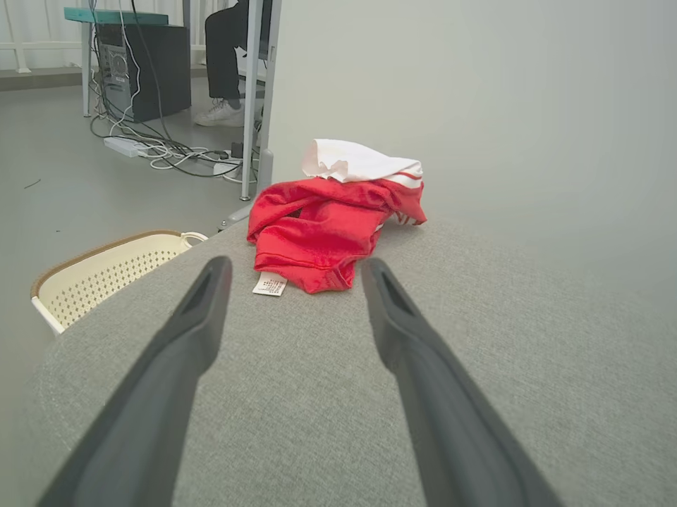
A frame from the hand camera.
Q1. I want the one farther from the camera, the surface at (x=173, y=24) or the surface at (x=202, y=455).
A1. the surface at (x=173, y=24)

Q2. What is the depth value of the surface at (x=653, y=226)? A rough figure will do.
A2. 25 in

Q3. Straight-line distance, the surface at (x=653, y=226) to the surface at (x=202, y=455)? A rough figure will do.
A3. 31 in

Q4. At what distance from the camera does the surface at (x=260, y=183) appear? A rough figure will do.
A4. 42 in

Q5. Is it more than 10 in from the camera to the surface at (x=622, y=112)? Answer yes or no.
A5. yes

